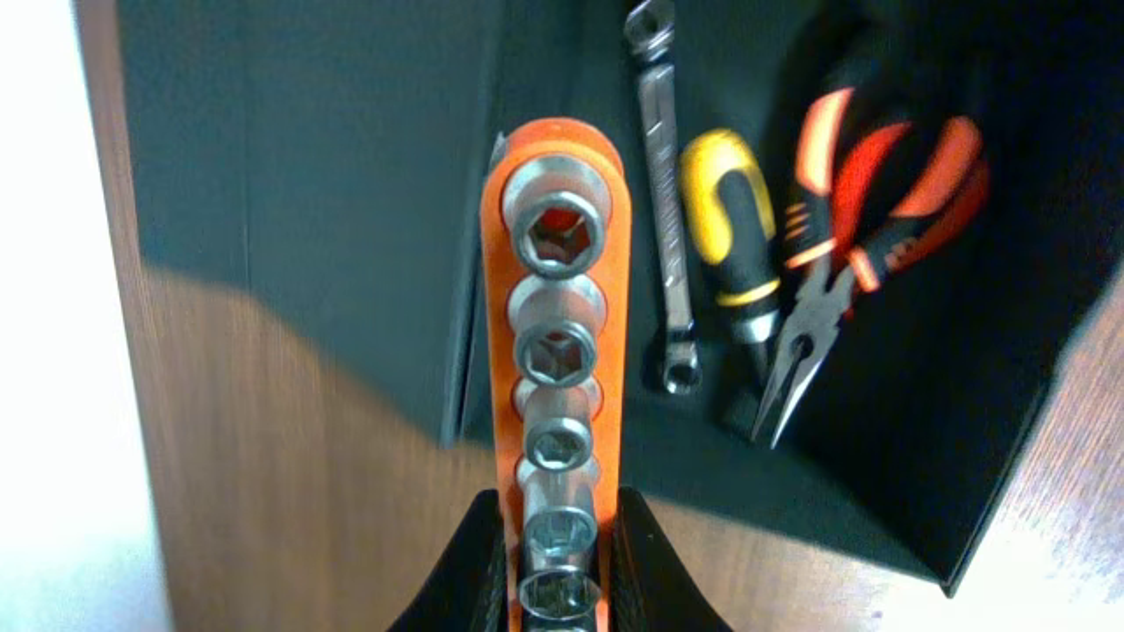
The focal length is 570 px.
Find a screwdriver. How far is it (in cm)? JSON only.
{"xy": [731, 222], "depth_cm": 21.9}
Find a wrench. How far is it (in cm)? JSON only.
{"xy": [650, 44], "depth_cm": 23.0}
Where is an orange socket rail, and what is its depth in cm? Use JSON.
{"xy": [548, 137], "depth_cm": 6.7}
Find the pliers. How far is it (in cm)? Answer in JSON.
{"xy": [931, 216], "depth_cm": 20.5}
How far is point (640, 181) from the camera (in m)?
0.250
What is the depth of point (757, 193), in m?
0.218
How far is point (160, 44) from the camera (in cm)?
29.2
